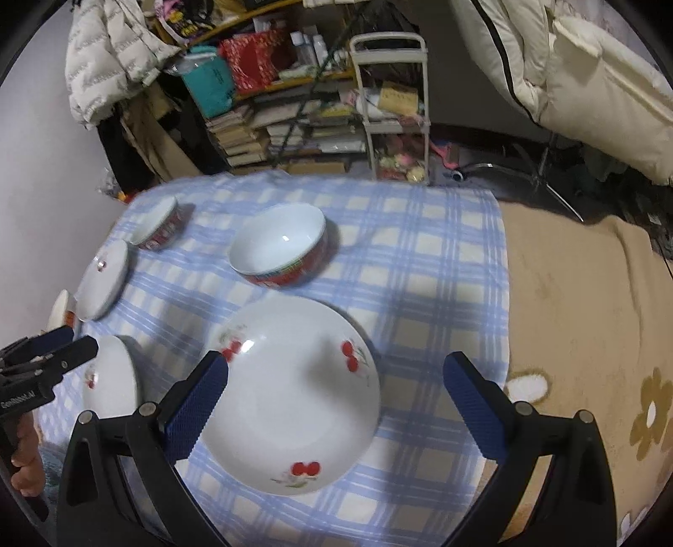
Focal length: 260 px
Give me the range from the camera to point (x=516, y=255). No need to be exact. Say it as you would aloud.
ten inches
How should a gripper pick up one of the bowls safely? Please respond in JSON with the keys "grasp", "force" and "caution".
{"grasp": "Pinch the bowl's wall at the rim, with one finger inside and one outside", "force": "gentle but firm", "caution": "The bowl may be breakable and slippery, so lift it slowly and keep it level"}
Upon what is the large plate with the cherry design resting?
The large plate is resting on the blue and white checked cloth.
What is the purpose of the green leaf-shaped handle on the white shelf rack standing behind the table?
The white rack has no green leaf-shaped handle; it is a plain white frame.
